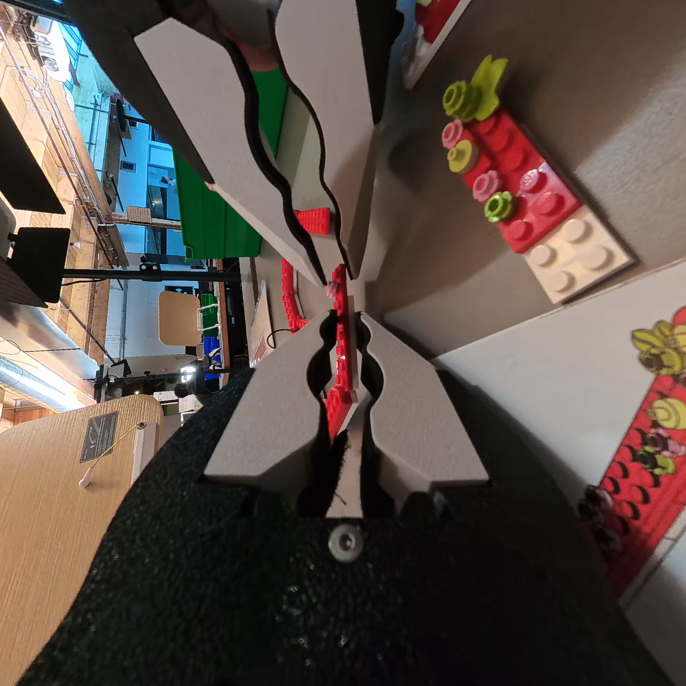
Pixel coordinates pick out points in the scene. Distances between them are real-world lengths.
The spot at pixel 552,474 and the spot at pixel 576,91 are 9cm apart.
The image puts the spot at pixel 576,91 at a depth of 7cm.
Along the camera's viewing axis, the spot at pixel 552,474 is 8cm out.
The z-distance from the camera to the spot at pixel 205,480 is 6cm.
